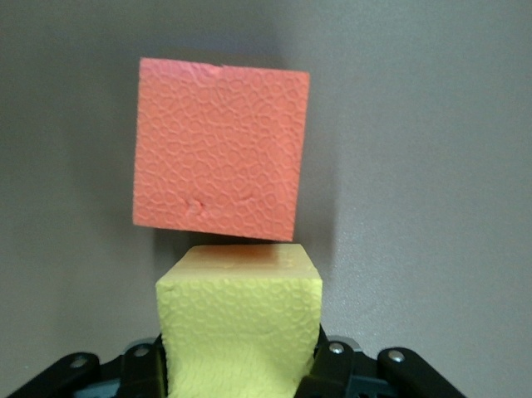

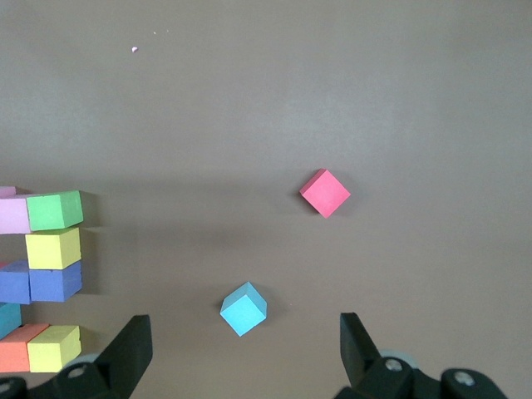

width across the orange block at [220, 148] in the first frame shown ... 2.3 in.
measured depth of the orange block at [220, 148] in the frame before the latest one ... 4.3 in.
